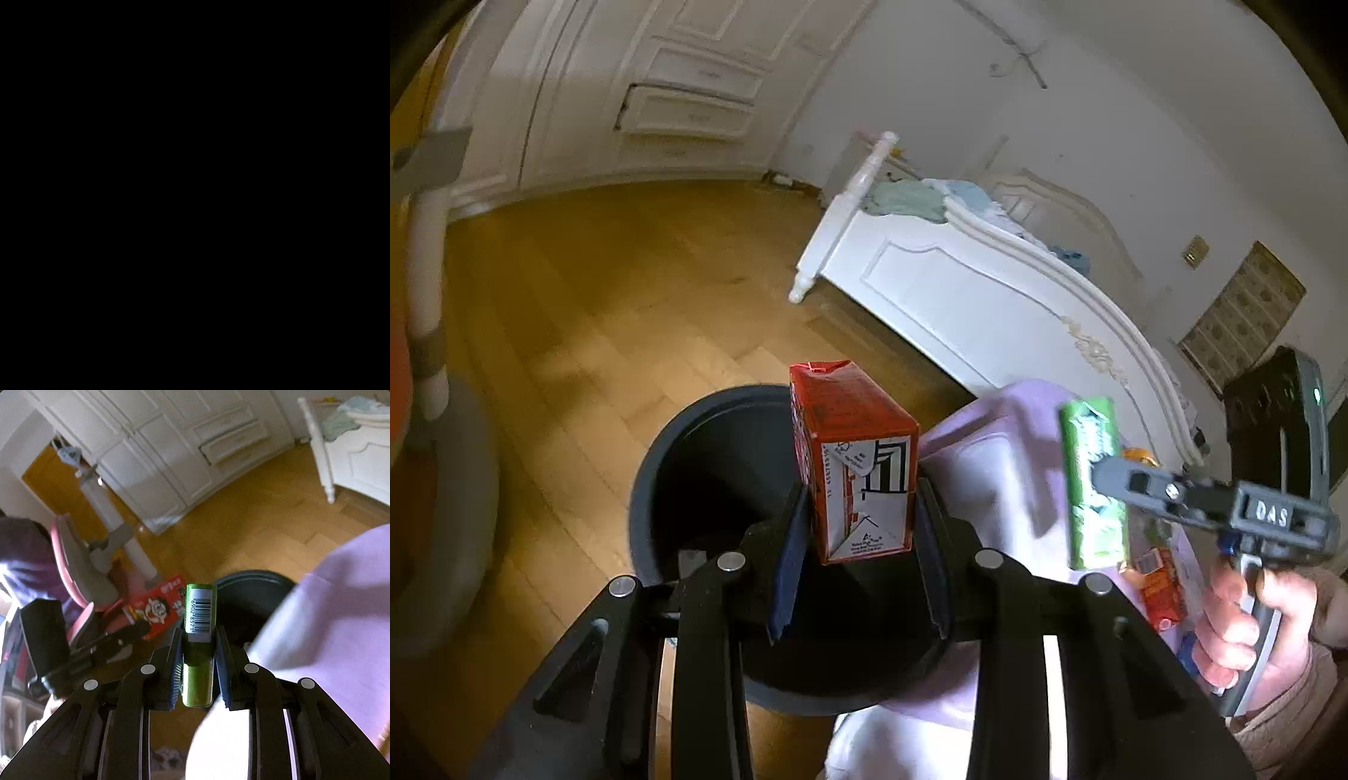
Operator: closer to camera: pixel x=1057, y=139 or the wooden floor @ x=600, y=289? Answer in a sentence.
Robot: Pixel x=1057, y=139 and the wooden floor @ x=600, y=289 differ in depth, and the closer of them is the wooden floor @ x=600, y=289.
Operator: What's the as-the-crow-flies distance from the red drink carton @ x=852, y=461 to the wooden floor @ x=600, y=289 in m? Answer in a sentence.
Robot: As the crow flies, the red drink carton @ x=852, y=461 to the wooden floor @ x=600, y=289 is 1.02 m.
Operator: Of the white bed @ x=965, y=289 and the red drink carton @ x=852, y=461, is the latter farther from the camera? Answer yes or no.
Robot: No
Operator: Next: pixel x=1000, y=196 or the lilac cloth @ x=994, y=457, which is closer to the camera? Answer in a sentence.
Robot: Between the lilac cloth @ x=994, y=457 and pixel x=1000, y=196, the nearer to the camera turns out to be the lilac cloth @ x=994, y=457.
Operator: What's the camera depth reading for pixel x=772, y=154 in m? Tell me briefly.
Robot: From the lens, pixel x=772, y=154 is about 1.85 m away.
Operator: Please compute the straight-line distance between the lilac cloth @ x=994, y=457 and the white bed @ x=965, y=289. Answer in m. Answer in a sentence.
Robot: The vector from the lilac cloth @ x=994, y=457 to the white bed @ x=965, y=289 has a length of 0.85 m.
